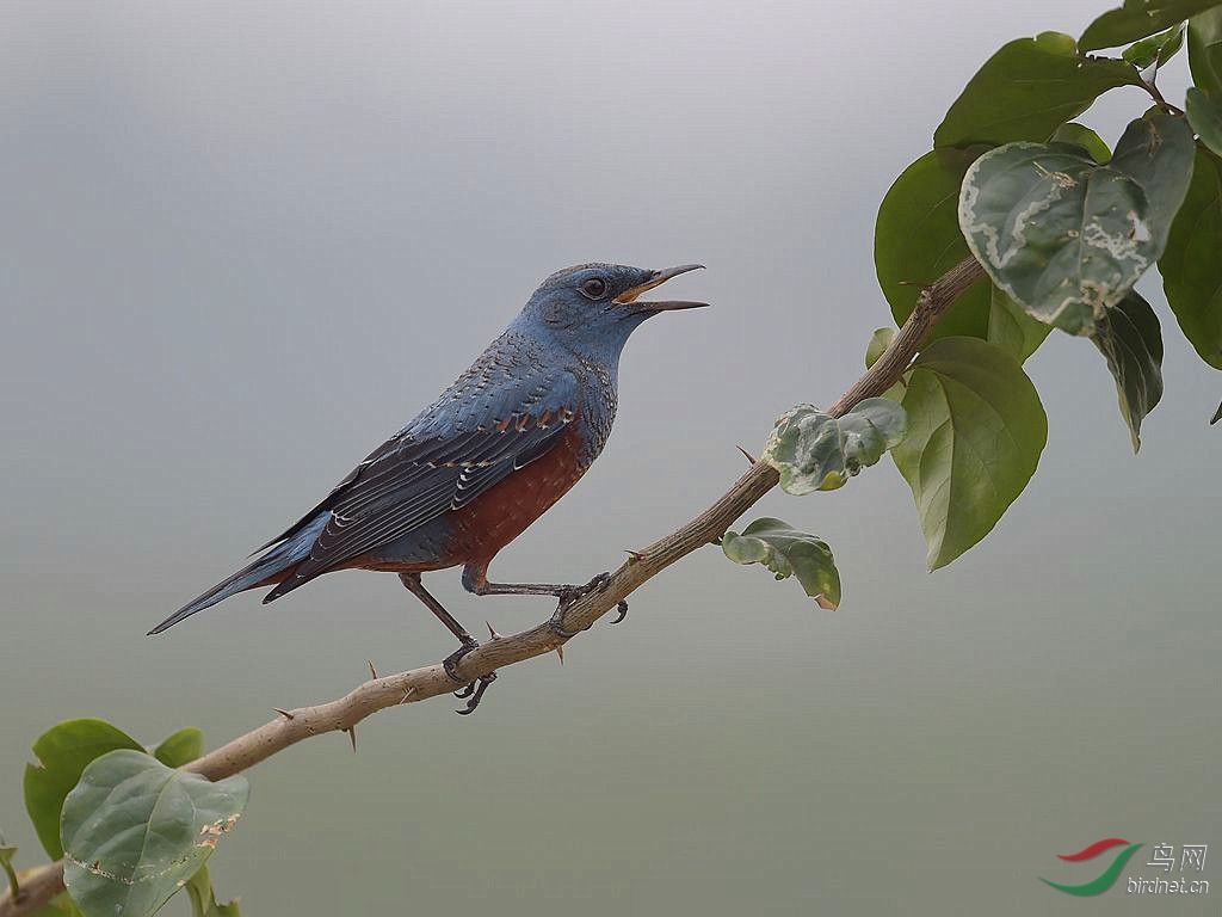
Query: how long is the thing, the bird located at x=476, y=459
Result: 19.5cm.
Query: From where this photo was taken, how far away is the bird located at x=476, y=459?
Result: 52.2cm.
